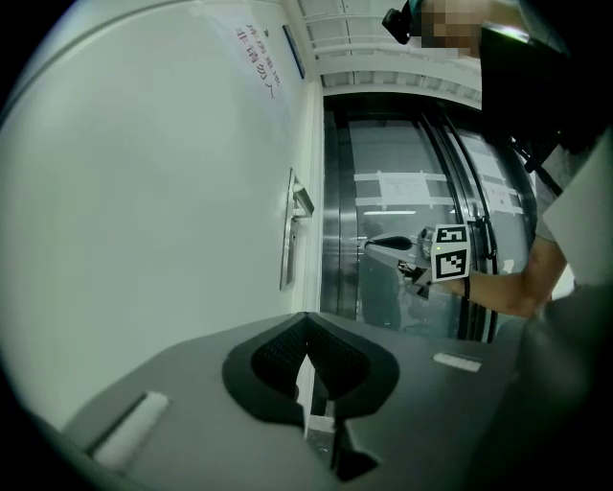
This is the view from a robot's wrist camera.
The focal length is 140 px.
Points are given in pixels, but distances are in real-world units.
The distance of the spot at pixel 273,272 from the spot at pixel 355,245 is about 60.7 centimetres.
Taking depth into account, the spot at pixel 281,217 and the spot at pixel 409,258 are 28.4 centimetres apart.
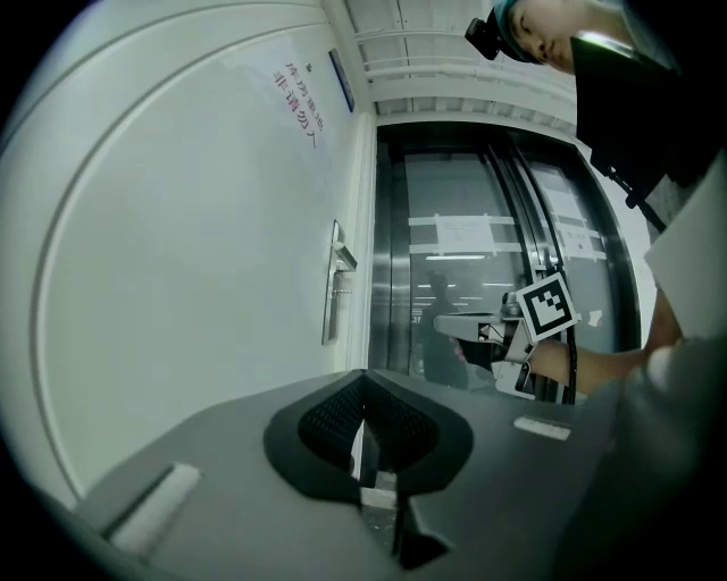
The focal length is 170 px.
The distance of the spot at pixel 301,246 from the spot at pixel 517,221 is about 115.5 centimetres.
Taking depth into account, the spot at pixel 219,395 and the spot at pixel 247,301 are 11.9 centimetres apart.
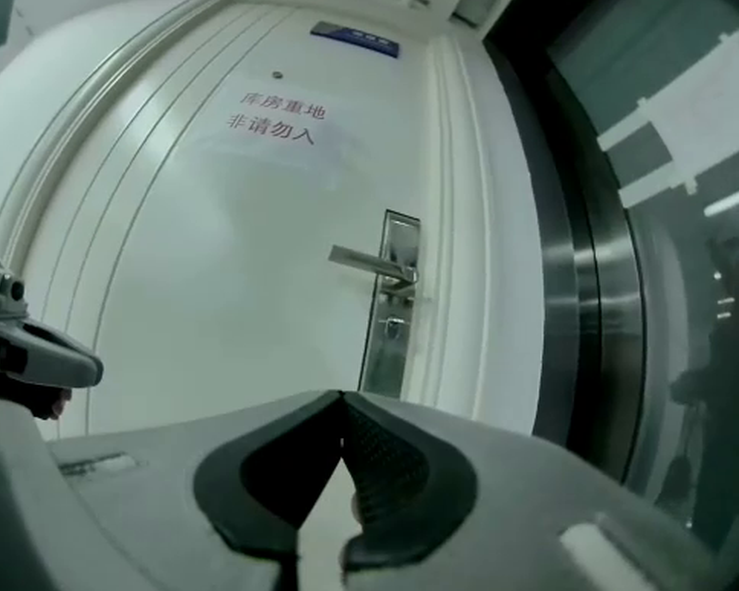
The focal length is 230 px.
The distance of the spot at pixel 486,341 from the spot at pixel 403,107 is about 54.7 centimetres.
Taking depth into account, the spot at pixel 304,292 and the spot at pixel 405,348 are 18.1 centimetres apart.
